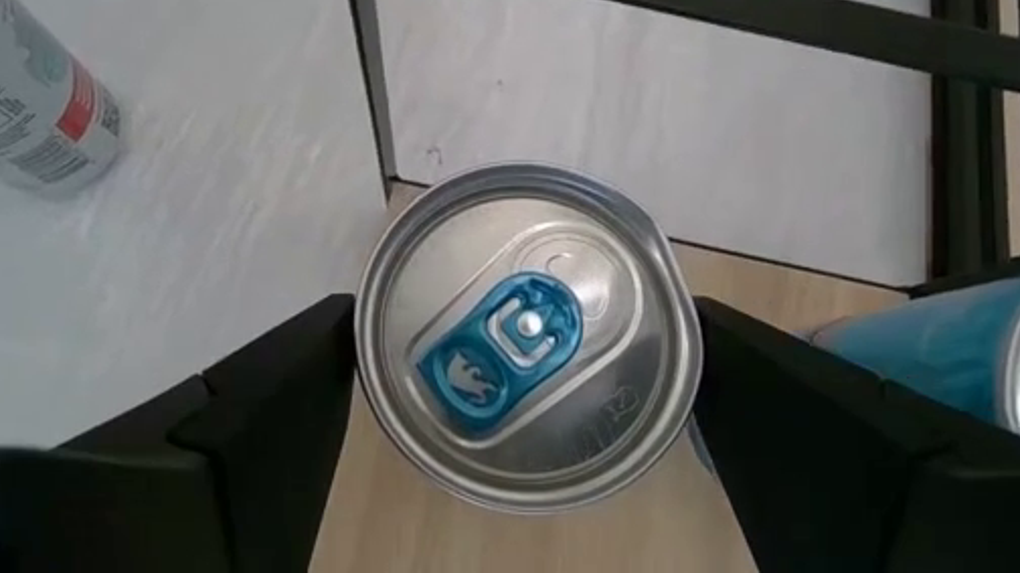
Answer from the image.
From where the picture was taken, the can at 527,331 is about 8.8cm away.
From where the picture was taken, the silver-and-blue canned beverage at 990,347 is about 10.8cm away.
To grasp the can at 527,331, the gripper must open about 4.6cm.
